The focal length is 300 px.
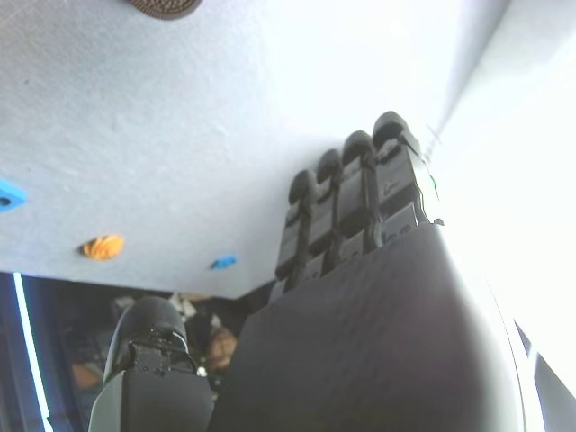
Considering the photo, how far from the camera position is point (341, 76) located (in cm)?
29.4

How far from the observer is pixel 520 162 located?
0.436 metres

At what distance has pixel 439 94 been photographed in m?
0.421

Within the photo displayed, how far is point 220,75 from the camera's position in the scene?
0.749 ft

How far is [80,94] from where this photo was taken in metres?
0.188

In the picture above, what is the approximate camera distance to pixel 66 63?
16.8cm

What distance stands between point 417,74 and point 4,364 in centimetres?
73.2

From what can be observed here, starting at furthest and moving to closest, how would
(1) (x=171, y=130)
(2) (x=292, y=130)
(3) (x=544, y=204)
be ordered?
1. (3) (x=544, y=204)
2. (2) (x=292, y=130)
3. (1) (x=171, y=130)

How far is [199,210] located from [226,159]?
10.0 cm

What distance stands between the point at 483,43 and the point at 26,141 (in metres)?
0.471

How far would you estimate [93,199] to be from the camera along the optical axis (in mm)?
280

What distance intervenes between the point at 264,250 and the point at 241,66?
1.672ft

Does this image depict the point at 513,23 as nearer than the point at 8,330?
Yes

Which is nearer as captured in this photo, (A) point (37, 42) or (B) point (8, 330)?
(A) point (37, 42)

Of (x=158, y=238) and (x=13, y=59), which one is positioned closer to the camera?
(x=13, y=59)

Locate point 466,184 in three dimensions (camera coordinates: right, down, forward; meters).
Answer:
(0.309, -0.089, 0.577)

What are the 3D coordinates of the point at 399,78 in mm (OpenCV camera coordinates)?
(105, -174, 342)

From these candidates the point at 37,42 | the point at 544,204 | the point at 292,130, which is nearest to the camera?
the point at 37,42

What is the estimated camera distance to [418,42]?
0.992 ft

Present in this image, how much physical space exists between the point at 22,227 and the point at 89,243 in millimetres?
75

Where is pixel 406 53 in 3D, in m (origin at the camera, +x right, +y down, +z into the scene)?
(0.103, -0.184, 0.309)

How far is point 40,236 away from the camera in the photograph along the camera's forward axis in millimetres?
287

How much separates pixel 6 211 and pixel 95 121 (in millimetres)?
121
